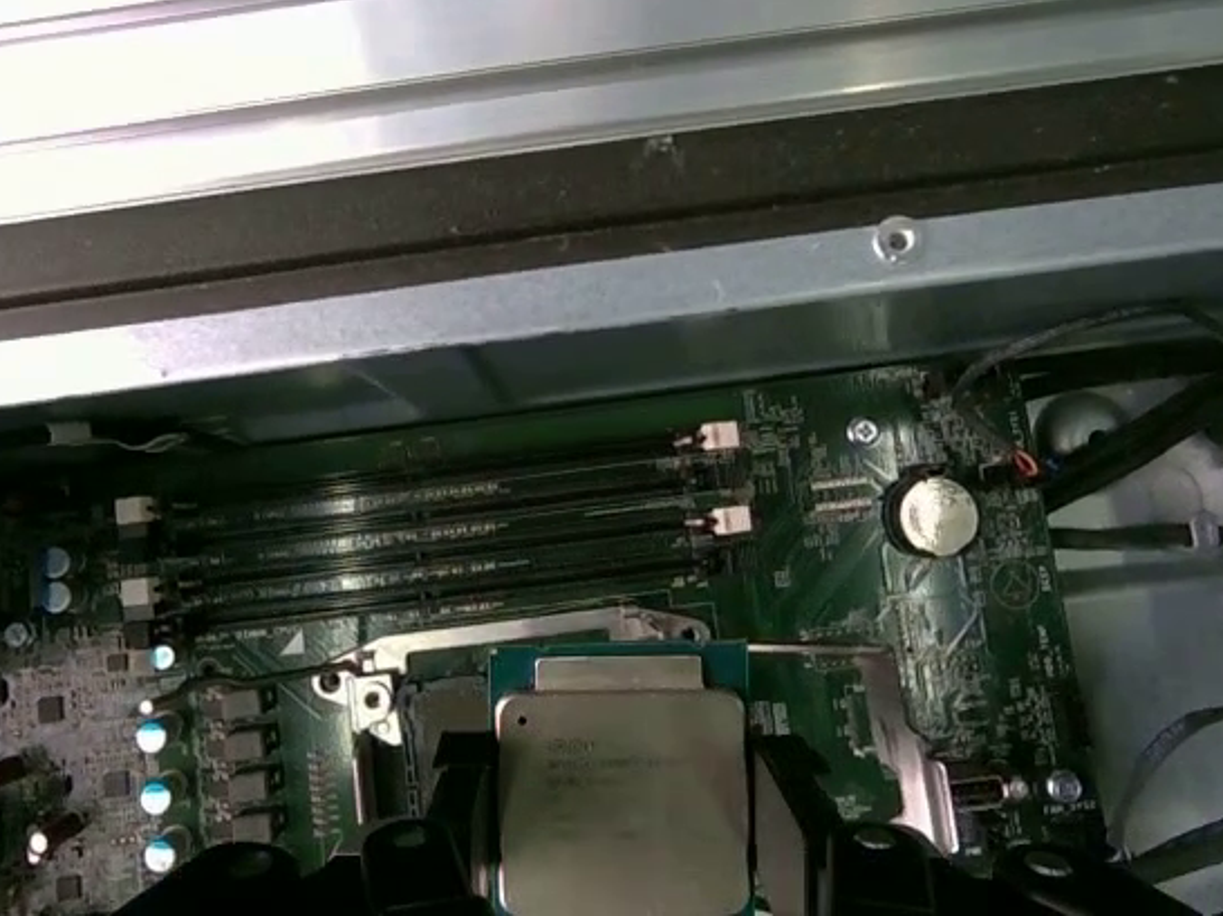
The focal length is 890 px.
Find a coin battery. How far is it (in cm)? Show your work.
Pixel: (932, 513)
Opposite edges: (885, 517), (979, 517)
Apparent span = 979 - 885 = 94 px
Physical span: about 2.3 cm
Depth = focal length * physical span / apparent span = 890 * 2.3 / 94 = 21.8 cm
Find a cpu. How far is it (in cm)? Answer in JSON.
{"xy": [621, 793], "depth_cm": 14.6}
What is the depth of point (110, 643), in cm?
23.3
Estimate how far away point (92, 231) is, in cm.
8.9
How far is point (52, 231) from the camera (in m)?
0.089
